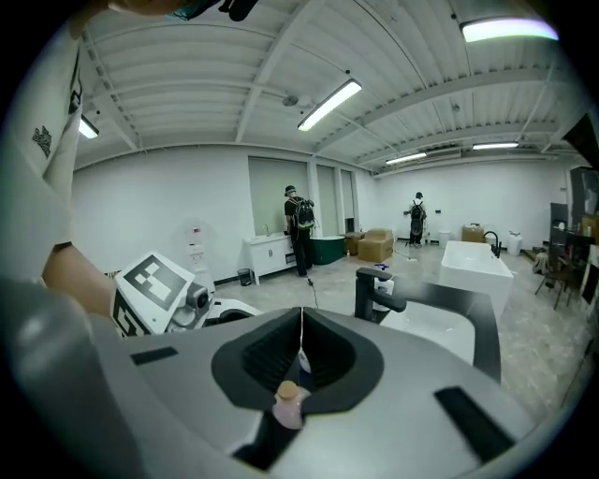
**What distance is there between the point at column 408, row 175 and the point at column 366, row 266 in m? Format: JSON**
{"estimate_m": 3.93}

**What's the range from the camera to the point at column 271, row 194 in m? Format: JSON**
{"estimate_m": 3.18}

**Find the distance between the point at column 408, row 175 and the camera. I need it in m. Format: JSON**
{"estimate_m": 4.12}

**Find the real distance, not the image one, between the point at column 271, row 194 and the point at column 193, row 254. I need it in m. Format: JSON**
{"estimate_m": 2.07}

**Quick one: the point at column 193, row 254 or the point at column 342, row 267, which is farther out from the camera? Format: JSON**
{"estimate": "point at column 342, row 267"}

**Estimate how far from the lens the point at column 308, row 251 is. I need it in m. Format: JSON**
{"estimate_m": 2.85}

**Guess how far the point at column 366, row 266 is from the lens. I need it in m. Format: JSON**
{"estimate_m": 2.95}

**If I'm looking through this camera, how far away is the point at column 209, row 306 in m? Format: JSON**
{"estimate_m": 0.15}

